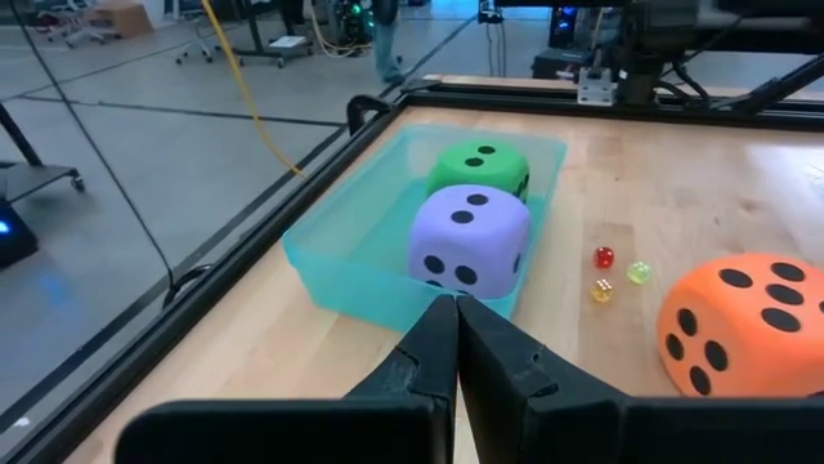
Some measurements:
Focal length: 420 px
### The orange die at (742,309) and the translucent teal tray at (344,242), which one is more close to the robot fingers?
(A) the orange die
(B) the translucent teal tray
(A)

### Forward gap along the tool axis between gripper tips and the green die at (479,161)?
(A) 10 cm
(B) 6 cm
(C) 28 cm
(D) 17 cm
(C)

### How far sideways must you move the gripper to be aligned with the green die at (479,161)?
(A) 5 cm to the left
(B) 5 cm to the right
(B)

